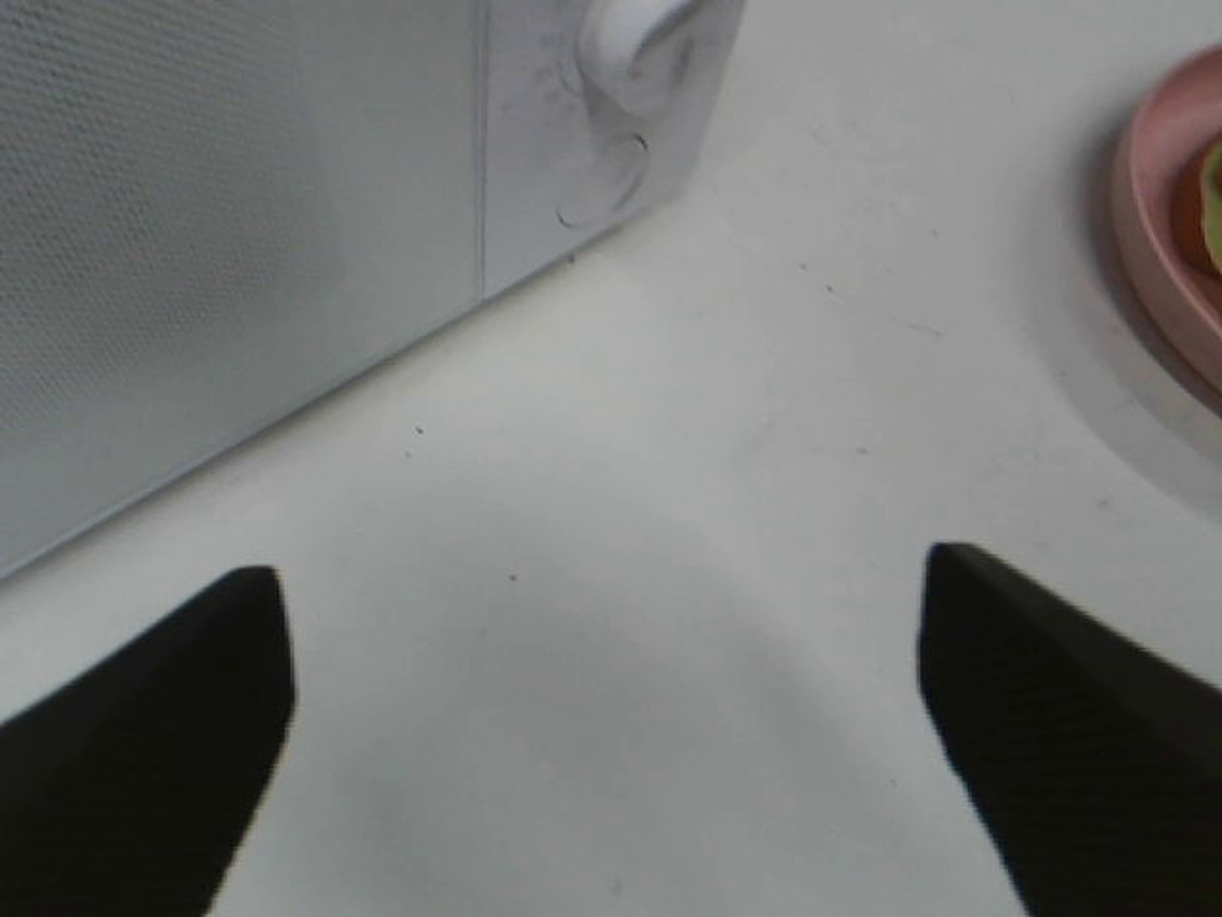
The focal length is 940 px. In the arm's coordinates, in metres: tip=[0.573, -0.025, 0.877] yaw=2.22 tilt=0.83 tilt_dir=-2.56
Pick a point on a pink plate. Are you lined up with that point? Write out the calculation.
Pink plate: at (1177, 119)
Going straight down, the gripper lands at: (552, 783)
Gap right in the picture ≈ 0.252 m
Gap up in the picture ≈ 0.262 m
Picture right, in the arm's axes = (cos(yaw), sin(yaw)) = (cos(2.22), sin(2.22)) = (-0.605, 0.797)
Picture up, in the arm's axes = (-sin(yaw), cos(yaw)) = (-0.797, -0.605)
Move = gap right × picture right + gap up × picture up = 0.252 × (-0.605, 0.797) + 0.262 × (-0.797, -0.605) = (-0.361, 0.042) m
Target = tip + move = (0.573, -0.025) + (-0.361, 0.042) = (0.212, 0.017) m
Distance to move = √((-0.361)² + 0.042²) = 0.363 m
Lined up (within 0.02 m)? 0.363 ≥ 0.02, so no
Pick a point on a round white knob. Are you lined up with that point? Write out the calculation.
Round white knob: at (634, 42)
Going straight down, the gripper lands at: (552, 783)
Gap right in the picture ≈ 0.010 m
Gap up in the picture ≈ 0.156 m
Picture right, in the arm's axes = (cos(yaw), sin(yaw)) = (cos(2.22), sin(2.22)) = (-0.605, 0.797)
Picture up, in the arm's axes = (-sin(yaw), cos(yaw)) = (-0.797, -0.605)
Move = gap right × picture right + gap up × picture up = 0.010 × (-0.605, 0.797) + 0.156 × (-0.797, -0.605) = (-0.130, -0.086) m
Target = tip + move = (0.573, -0.025) + (-0.130, -0.086) = (0.443, -0.111) m
Distance to move = √((-0.130)² + (-0.086)²) = 0.156 m
Lined up (within 0.02 m)? 0.156 ≥ 0.02, so no
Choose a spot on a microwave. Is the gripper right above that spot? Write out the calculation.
Microwave: at (260, 191)
Going straight down, the gripper lands at: (552, 783)
Gap right in the picture ≈ -0.071 m
Gap up in the picture ≈ 0.109 m
Picture right, in the arm's axes = (cos(yaw), sin(yaw)) = (cos(2.22), sin(2.22)) = (-0.605, 0.797)
Picture up, in the arm's axes = (-sin(yaw), cos(yaw)) = (-0.797, -0.605)
Move = gap right × picture right + gap up × picture up = -0.071 × (-0.605, 0.797) + 0.109 × (-0.797, -0.605) = (-0.044, -0.123) m
Target = tip + move = (0.573, -0.025) + (-0.044, -0.123) = (0.529, -0.148) m
Distance to move = √((-0.044)² + (-0.123)²) = 0.131 m
Lined up (within 0.02 m)? 0.131 ≥ 0.02, so no
